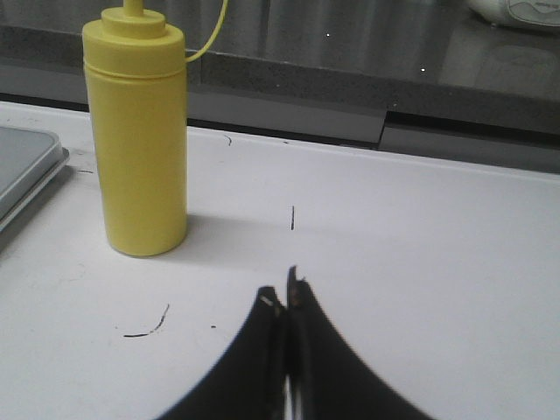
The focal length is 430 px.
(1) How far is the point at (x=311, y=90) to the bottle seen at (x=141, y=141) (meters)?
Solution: ~0.270 meters
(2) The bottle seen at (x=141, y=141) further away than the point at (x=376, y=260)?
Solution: no
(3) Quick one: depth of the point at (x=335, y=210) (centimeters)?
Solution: ~42.4 centimeters
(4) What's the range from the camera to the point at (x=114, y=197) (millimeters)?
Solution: ~306 millimeters
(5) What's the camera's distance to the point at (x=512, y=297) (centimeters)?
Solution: ~35.0 centimeters
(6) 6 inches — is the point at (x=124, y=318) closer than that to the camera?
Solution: no
